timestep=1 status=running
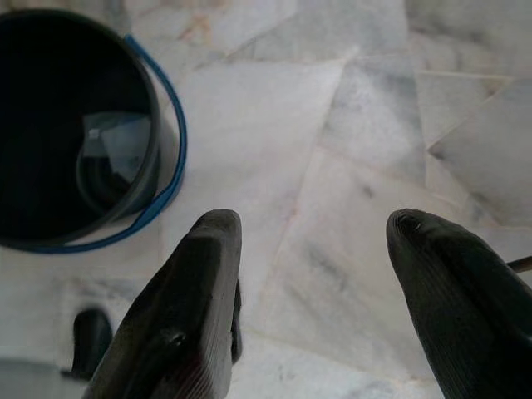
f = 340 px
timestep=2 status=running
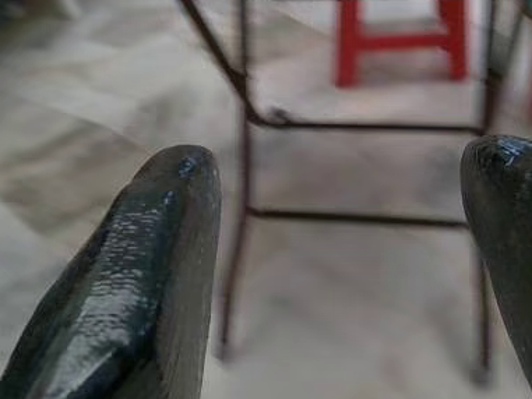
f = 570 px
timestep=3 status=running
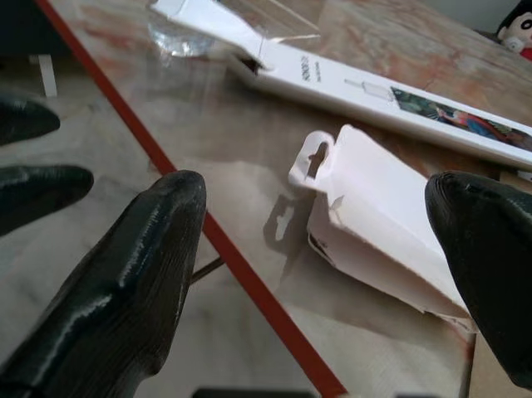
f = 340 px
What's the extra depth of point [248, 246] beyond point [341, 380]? Approximately 0.026 meters.
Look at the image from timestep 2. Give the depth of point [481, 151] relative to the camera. Approximately 0.093 meters.
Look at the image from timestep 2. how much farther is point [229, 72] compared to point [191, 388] Approximately 0.745 meters.
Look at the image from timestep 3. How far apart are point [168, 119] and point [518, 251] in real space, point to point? Approximately 0.172 meters.
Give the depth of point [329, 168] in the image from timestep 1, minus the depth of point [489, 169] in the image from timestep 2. 0.570 meters.
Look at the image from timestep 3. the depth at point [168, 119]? Approximately 0.190 meters.
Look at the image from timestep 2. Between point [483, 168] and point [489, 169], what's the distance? Approximately 0.003 meters.
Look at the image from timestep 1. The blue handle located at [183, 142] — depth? Approximately 0.529 meters.
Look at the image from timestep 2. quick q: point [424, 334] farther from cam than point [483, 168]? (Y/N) Y.
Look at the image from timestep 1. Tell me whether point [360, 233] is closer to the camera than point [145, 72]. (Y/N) N.
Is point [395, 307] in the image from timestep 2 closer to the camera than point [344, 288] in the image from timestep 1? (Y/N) N.
